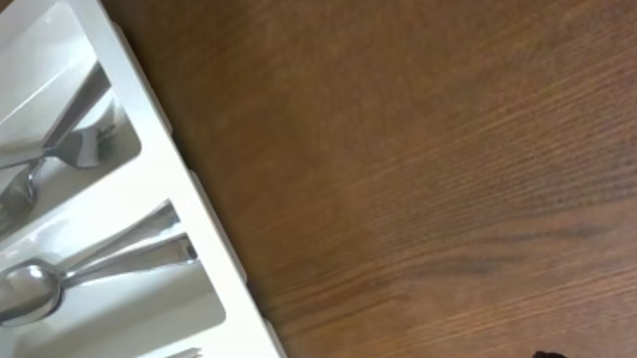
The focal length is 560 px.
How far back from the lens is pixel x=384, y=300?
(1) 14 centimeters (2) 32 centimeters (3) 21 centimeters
(2)
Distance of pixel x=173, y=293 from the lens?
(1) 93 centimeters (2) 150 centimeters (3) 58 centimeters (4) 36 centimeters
(4)
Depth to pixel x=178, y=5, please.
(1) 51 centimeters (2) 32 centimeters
(2)
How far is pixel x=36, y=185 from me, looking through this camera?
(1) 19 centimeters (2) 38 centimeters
(2)
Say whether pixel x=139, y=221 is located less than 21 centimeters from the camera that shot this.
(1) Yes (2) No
(2)
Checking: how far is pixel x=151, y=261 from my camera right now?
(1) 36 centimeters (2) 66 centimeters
(1)
